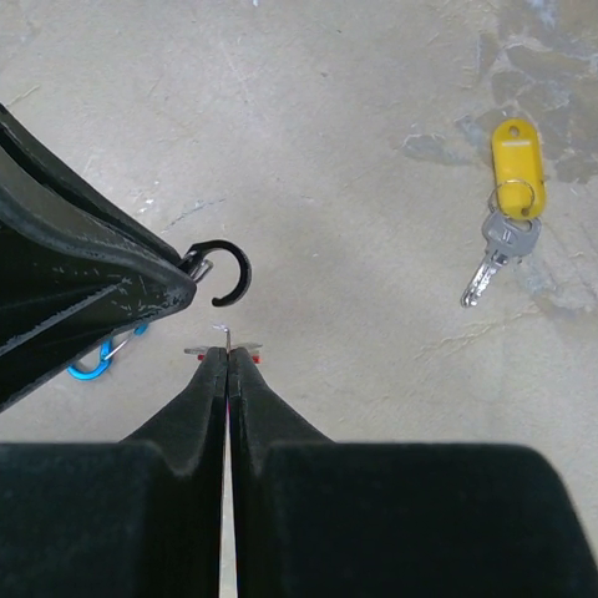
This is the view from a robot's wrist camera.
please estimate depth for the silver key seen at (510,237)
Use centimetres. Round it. 23 centimetres.
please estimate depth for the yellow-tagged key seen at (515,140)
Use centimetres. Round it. 23 centimetres.
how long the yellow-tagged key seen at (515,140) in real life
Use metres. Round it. Maybe 0.05 metres.
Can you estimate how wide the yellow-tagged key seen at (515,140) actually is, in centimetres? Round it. About 2 centimetres, judging by the image.
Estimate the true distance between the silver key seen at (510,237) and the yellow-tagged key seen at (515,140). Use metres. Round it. Around 0.05 metres, point to point.
